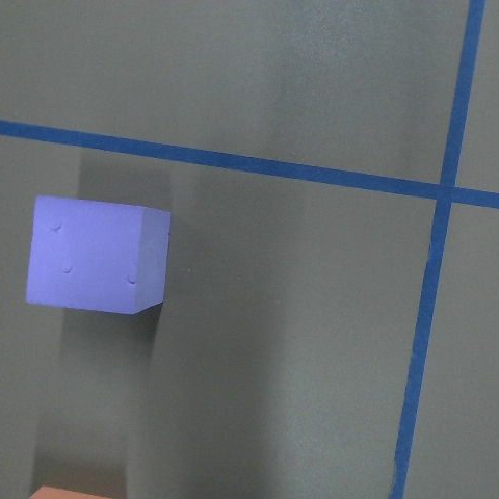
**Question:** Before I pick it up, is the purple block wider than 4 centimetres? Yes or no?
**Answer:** yes

